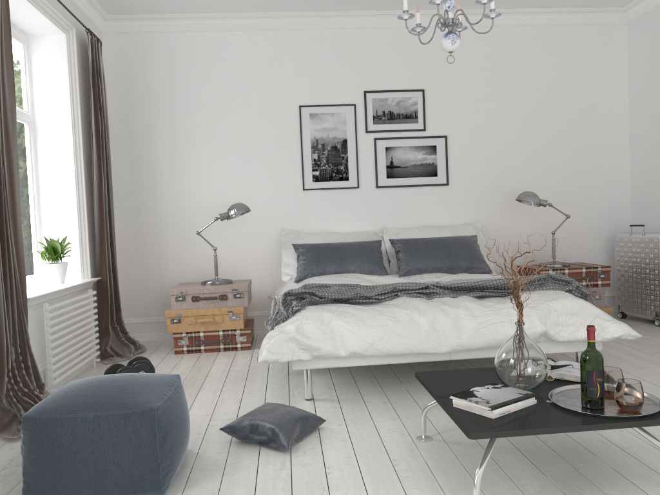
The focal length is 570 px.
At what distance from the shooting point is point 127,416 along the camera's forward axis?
217cm

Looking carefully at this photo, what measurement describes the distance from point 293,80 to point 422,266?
2166 millimetres

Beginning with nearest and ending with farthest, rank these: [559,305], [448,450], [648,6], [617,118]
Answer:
1. [448,450]
2. [559,305]
3. [648,6]
4. [617,118]

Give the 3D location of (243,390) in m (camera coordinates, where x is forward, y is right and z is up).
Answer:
(3.63, -0.55, -0.91)

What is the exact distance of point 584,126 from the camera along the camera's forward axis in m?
5.71

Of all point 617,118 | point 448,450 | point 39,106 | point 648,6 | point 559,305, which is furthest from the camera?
point 617,118

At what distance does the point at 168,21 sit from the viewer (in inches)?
209

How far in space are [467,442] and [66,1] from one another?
4.27 meters

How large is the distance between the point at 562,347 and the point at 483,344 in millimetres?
534

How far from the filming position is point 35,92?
177 inches

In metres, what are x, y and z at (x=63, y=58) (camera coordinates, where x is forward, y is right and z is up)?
(4.49, -2.10, 1.48)

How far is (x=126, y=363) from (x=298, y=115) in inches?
107

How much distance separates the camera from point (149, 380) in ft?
8.03

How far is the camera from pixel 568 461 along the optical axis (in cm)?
240

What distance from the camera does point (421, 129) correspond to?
5.57 metres

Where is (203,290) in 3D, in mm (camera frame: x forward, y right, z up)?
(4762, -1055, -357)

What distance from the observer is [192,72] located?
5.39m

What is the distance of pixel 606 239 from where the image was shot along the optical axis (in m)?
5.78

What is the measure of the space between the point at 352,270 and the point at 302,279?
0.43 meters

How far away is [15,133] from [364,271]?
110 inches

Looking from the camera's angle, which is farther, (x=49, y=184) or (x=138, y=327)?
(x=138, y=327)

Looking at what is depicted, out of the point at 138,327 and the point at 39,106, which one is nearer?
the point at 39,106

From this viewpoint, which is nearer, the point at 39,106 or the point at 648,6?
the point at 39,106
